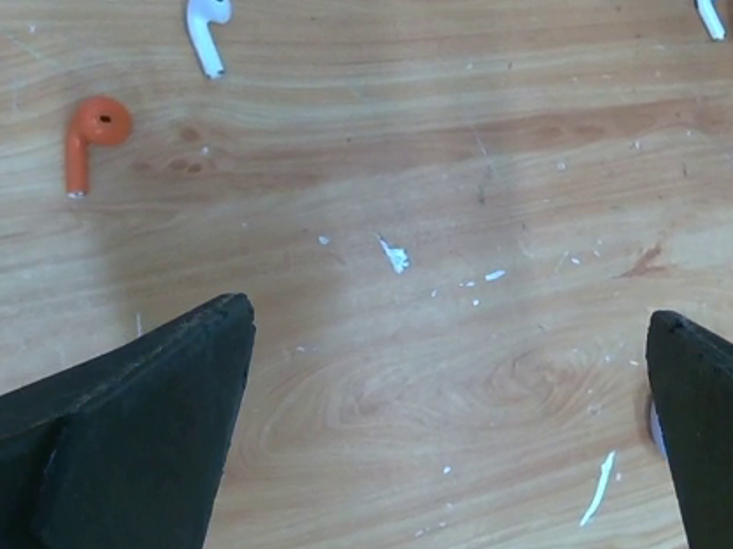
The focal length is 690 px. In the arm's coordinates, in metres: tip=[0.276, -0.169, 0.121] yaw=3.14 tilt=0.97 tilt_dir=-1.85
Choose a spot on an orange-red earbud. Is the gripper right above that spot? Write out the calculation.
Orange-red earbud: pixel (104, 121)
Where the gripper would land: (336, 296)
Error right in the picture ≈ -0.078 m
Error up in the picture ≈ 0.055 m
Picture right, in the arm's axes = (cos(yaw), sin(yaw)) = (cos(3.14), sin(3.14)) = (-1.000, 0.002)
Picture up, in the arm's axes = (-sin(yaw), cos(yaw)) = (-0.002, -1.000)
Move = error right * picture right + error up * picture up = -0.078 * (-1.000, 0.002) + 0.055 * (-0.002, -1.000) = (0.078, -0.055) m
Target = tip + move = (0.276, -0.169) + (0.078, -0.055) = (0.354, -0.224) m
Distance to move = sqrt(0.078^2 + (-0.055)^2) = 0.095 m
Lined up (within 0.02 m)? 0.095 >= 0.02, so no
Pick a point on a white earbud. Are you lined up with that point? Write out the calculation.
White earbud: pixel (209, 4)
Where the gripper would land: (336, 296)
Error right in the picture ≈ -0.049 m
Error up in the picture ≈ 0.097 m
Picture right, in the arm's axes = (cos(yaw), sin(yaw)) = (cos(3.14), sin(3.14)) = (-1.000, 0.002)
Picture up, in the arm's axes = (-sin(yaw), cos(yaw)) = (-0.002, -1.000)
Move = error right * picture right + error up * picture up = -0.049 * (-1.000, 0.002) + 0.097 * (-0.002, -1.000) = (0.049, -0.097) m
Target = tip + move = (0.276, -0.169) + (0.049, -0.097) = (0.325, -0.266) m
Distance to move = sqrt(0.049^2 + (-0.097)^2) = 0.109 m
Lined up (within 0.02 m)? 0.109 >= 0.02, so no
